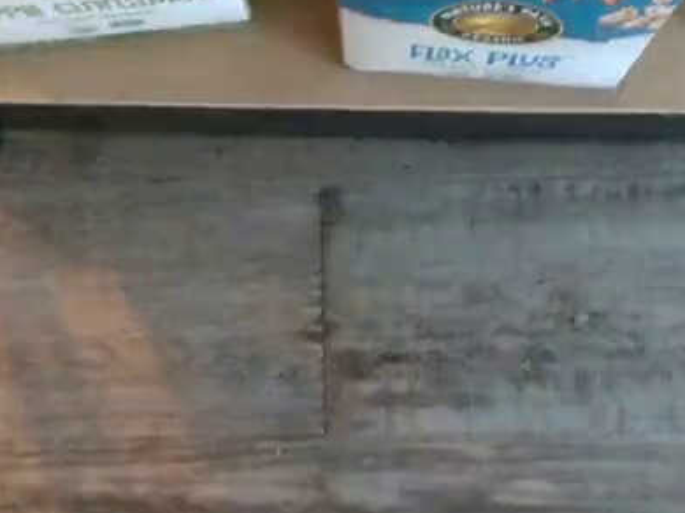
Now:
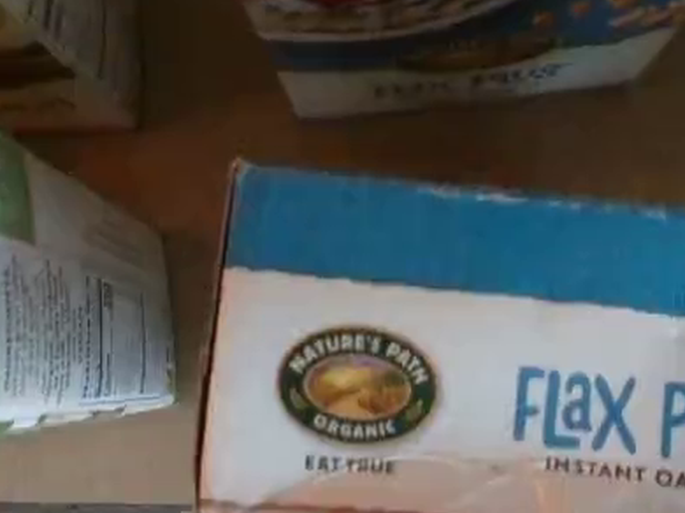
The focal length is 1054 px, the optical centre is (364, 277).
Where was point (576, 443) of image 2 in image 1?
out of view
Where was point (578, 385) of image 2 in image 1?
out of view
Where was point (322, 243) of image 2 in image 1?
out of view
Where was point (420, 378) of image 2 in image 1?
out of view
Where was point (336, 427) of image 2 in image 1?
out of view
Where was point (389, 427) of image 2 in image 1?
out of view
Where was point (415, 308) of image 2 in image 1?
out of view
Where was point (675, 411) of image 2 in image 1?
out of view
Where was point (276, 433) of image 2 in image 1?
out of view
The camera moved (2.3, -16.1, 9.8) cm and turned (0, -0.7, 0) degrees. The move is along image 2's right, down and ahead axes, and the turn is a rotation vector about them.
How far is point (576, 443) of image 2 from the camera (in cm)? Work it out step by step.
Match in image 1: out of view, so can't triangulate
Depth: about 19.2 cm
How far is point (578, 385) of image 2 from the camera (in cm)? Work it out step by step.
Match in image 1: out of view, so can't triangulate
Depth: about 19.3 cm
